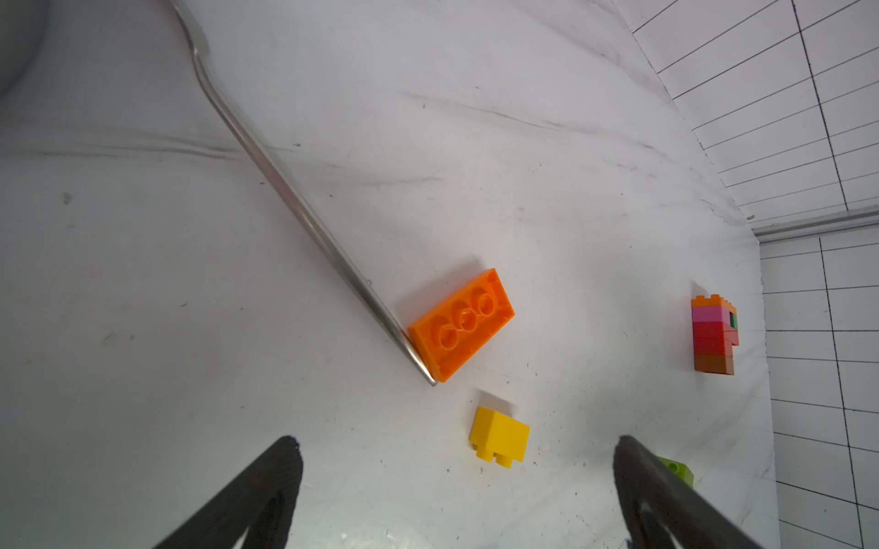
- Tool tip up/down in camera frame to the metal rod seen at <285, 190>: up
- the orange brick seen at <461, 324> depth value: 7 inches
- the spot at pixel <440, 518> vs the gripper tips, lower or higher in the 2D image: lower
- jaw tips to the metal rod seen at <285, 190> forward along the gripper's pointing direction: 3 inches
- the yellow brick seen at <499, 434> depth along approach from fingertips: 2 inches
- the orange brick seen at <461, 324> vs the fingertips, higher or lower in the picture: higher
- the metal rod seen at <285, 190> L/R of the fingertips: left
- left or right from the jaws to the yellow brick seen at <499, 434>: right
